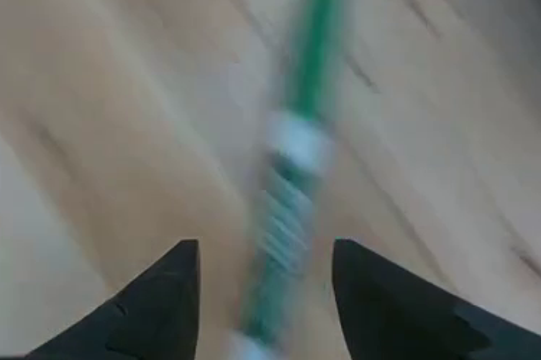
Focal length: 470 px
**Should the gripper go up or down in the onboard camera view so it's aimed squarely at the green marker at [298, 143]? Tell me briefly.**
In the picture, up.

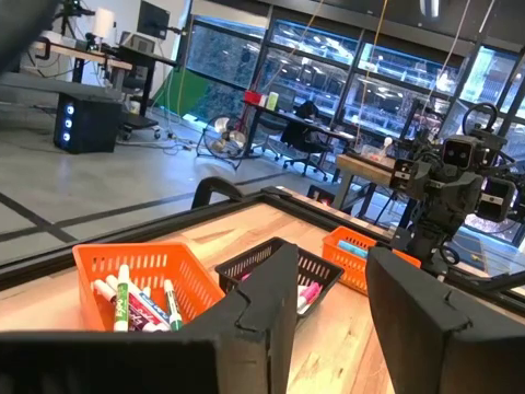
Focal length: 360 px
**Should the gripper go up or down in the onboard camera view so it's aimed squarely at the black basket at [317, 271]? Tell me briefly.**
In the picture, down.

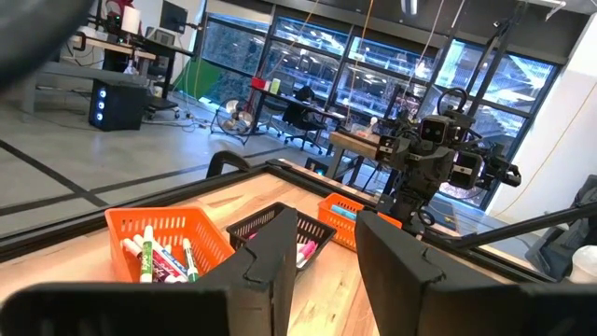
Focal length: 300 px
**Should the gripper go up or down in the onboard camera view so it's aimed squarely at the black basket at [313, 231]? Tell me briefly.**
In the picture, down.

